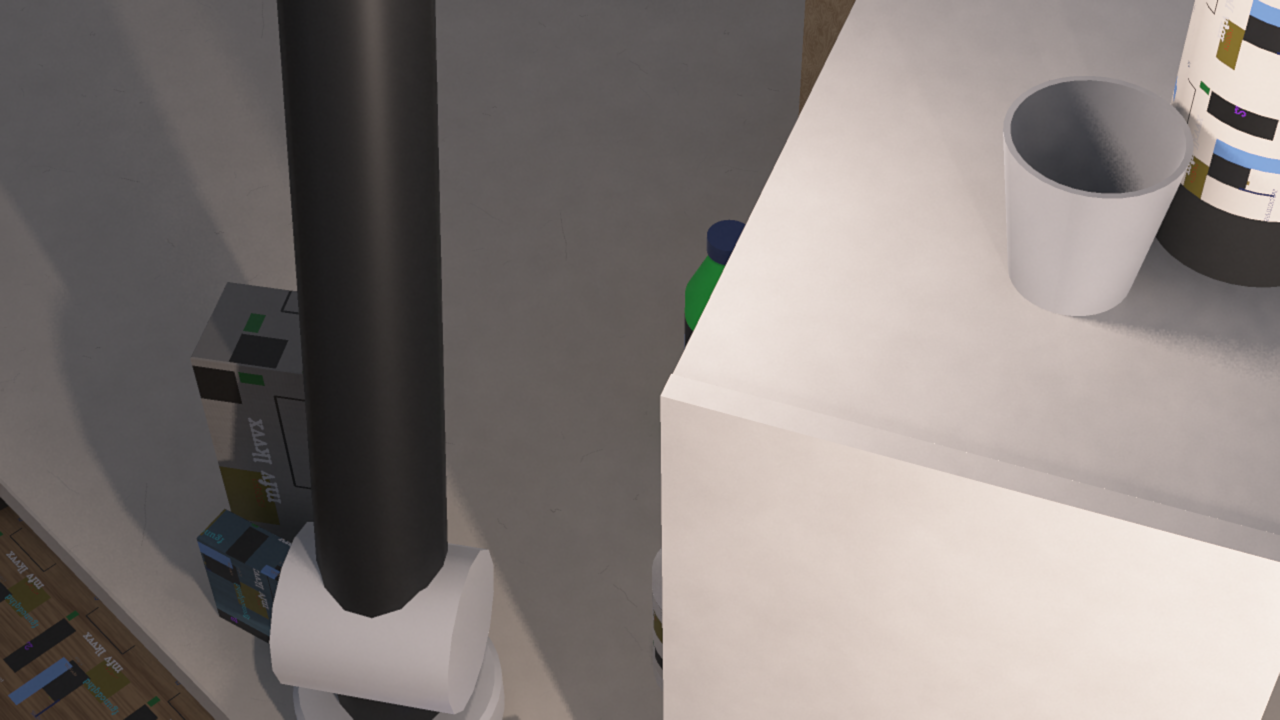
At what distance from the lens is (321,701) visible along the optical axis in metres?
1.215

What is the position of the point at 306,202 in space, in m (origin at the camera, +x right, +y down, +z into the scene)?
(-0.168, -0.079, 0.990)

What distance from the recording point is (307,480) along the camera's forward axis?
4.090 feet

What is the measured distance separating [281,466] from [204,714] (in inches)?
47.14

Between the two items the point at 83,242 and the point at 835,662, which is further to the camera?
the point at 83,242

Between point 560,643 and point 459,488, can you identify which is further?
point 459,488

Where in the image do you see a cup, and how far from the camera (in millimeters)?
(1095, 153), 870 millimeters

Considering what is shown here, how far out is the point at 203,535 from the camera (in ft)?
4.069

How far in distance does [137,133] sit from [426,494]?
676mm

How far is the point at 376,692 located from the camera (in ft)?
3.769

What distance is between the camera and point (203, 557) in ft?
4.112

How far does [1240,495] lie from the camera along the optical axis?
79.4cm

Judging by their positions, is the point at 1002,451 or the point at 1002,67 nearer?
the point at 1002,451

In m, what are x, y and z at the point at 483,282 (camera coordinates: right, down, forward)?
(-0.121, -0.060, 1.514)

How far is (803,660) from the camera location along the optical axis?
93.6 cm

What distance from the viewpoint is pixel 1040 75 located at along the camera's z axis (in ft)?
3.208

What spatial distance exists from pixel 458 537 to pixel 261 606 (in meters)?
0.153

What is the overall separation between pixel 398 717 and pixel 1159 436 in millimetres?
553
